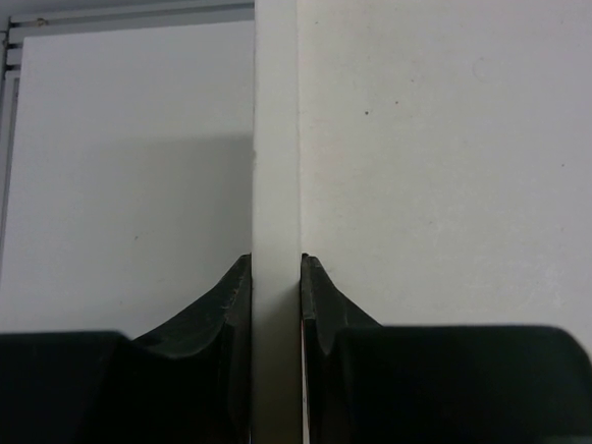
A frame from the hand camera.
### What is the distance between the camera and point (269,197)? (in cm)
12.6

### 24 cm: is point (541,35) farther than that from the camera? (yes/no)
No.

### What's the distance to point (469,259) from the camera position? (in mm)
155

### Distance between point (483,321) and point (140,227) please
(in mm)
344

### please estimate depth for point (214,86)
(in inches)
17.2

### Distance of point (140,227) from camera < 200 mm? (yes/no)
No.

